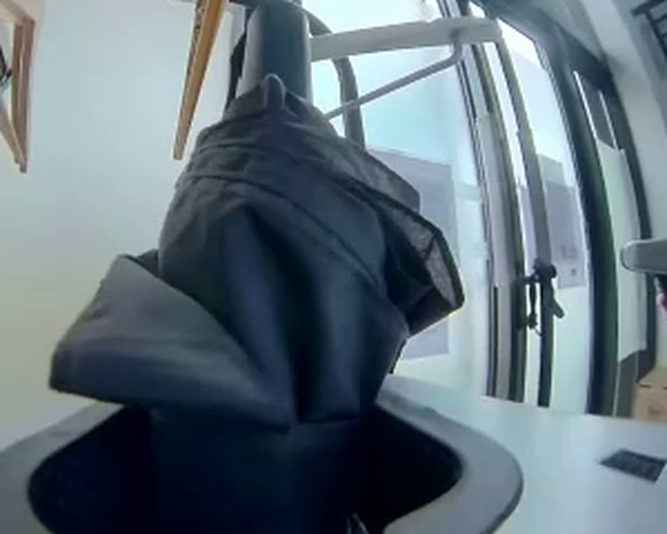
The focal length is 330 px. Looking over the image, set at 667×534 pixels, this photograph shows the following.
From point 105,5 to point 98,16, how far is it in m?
0.039

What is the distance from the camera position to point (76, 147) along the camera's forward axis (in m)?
0.476

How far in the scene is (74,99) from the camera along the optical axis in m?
0.469

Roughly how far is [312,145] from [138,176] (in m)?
0.593

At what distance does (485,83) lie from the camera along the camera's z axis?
39.02 inches

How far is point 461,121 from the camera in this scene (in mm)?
1016

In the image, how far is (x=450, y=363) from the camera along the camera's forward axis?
91.2 cm

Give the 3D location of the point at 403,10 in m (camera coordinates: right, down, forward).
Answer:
(0.281, -0.833, 0.953)

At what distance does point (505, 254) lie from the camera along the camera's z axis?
3.161ft

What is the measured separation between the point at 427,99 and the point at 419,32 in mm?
781

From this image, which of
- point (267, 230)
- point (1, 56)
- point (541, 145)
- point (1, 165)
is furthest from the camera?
point (541, 145)

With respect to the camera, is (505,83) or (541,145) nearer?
(505,83)

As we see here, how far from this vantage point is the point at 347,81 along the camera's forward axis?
0.408m

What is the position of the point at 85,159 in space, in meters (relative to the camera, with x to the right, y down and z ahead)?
(-0.453, -0.194, 0.486)

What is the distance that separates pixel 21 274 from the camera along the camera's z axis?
0.426 m

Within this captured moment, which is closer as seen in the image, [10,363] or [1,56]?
[1,56]

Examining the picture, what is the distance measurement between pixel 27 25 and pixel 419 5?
122.8 centimetres

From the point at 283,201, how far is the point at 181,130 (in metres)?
0.433

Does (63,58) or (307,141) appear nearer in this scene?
(307,141)

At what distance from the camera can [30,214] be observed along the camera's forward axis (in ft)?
1.421

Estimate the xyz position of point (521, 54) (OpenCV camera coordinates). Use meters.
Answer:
(0.914, -0.912, 1.336)

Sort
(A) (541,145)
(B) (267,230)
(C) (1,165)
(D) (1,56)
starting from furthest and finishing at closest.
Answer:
(A) (541,145)
(C) (1,165)
(D) (1,56)
(B) (267,230)

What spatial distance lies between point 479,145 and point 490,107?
128 millimetres
